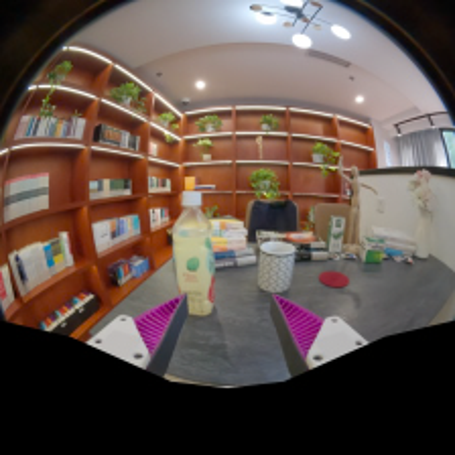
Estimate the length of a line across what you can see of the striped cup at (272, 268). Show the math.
True span ≈ 7.5 cm
Endpoints: (258, 268), (293, 268)
Span in pixels = 293 − 258 = 35 px
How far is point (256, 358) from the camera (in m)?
0.191
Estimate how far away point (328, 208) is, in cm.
112.4
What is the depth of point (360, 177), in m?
1.146
